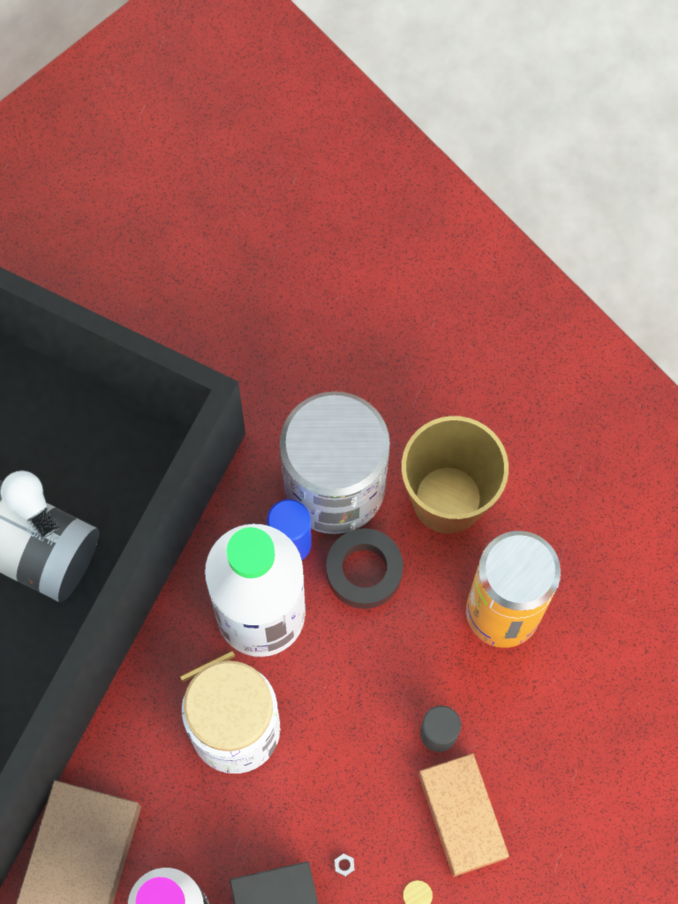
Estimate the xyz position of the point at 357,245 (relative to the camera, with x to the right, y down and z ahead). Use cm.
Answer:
(1.4, -15.5, 147.3)

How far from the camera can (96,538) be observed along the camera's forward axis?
138.3 centimetres

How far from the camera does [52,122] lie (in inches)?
59.11

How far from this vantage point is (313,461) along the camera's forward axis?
131.0 centimetres

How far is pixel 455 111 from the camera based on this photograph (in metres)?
2.391

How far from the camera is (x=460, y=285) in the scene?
57.65 inches

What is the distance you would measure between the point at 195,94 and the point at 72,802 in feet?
1.807

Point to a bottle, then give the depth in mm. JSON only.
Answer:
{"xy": [256, 589], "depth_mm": 1237}

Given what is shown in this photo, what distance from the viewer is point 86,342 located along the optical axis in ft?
4.451

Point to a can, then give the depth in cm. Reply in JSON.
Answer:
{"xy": [335, 460], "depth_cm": 131.0}

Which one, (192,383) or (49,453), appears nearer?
(192,383)

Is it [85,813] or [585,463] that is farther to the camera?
[585,463]

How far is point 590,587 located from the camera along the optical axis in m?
1.398

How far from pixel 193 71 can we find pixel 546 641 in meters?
0.518

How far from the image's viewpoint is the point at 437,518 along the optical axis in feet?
4.400

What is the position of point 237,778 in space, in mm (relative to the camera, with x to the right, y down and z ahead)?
(-71, 227, 1358)

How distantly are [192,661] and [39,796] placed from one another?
5.69 inches

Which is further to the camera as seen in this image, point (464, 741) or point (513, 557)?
point (464, 741)

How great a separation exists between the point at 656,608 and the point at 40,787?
0.450 metres
